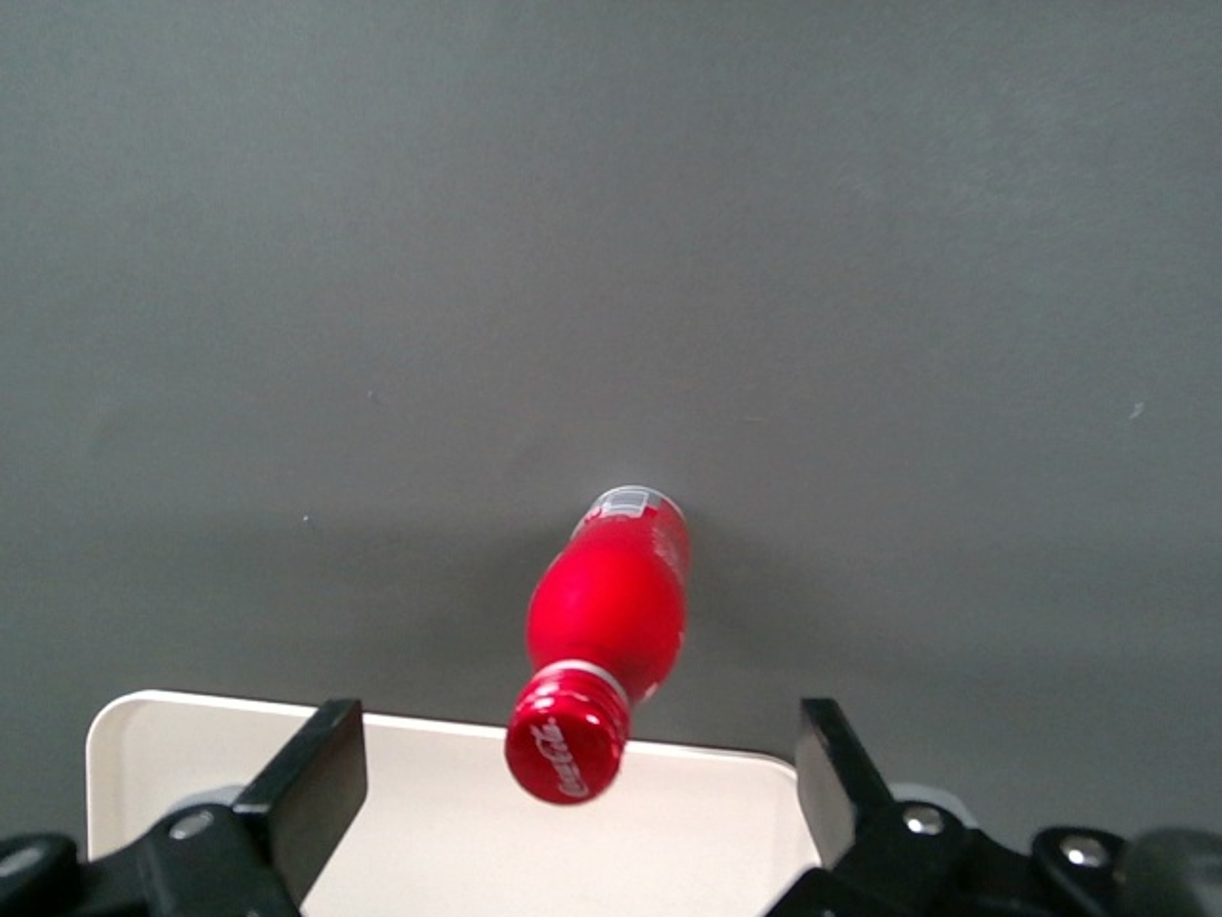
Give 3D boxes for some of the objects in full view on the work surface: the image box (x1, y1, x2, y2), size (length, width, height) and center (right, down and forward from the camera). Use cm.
1. red bottle: [504, 487, 689, 804], [4.7, 4.2, 18.3], [0.2, 4.3, 25.8] cm

